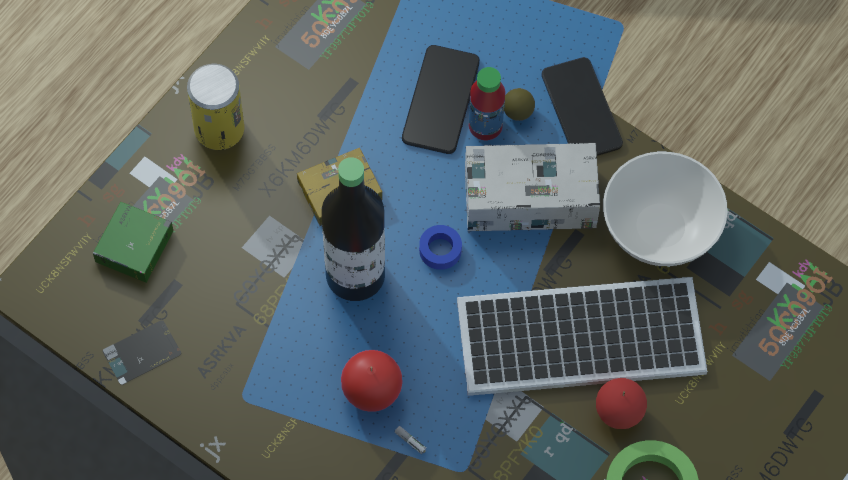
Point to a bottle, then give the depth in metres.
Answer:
(487, 105), 3.012 metres

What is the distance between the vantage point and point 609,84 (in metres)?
4.001

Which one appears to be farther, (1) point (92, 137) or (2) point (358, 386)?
(1) point (92, 137)

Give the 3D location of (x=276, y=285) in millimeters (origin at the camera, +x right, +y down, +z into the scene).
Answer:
(-188, 58, 3008)

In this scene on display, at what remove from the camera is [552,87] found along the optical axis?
312.2 centimetres

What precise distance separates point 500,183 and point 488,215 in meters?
0.043

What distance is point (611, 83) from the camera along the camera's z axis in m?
4.002

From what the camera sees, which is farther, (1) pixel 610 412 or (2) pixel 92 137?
(2) pixel 92 137

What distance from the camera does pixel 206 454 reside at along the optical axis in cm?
291.2

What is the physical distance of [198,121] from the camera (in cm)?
302.6

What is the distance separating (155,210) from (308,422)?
0.355m

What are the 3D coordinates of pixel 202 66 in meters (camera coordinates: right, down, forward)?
(-0.282, -0.221, 3.004)

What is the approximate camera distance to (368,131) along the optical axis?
3.101 m

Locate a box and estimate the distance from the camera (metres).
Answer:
(531, 187), 2.996 metres

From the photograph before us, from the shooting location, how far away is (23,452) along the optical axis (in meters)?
3.296

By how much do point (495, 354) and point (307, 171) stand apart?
0.346 meters

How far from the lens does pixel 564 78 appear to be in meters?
3.128

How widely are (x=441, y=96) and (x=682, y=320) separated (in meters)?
0.442

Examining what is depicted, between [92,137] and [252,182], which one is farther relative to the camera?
[92,137]
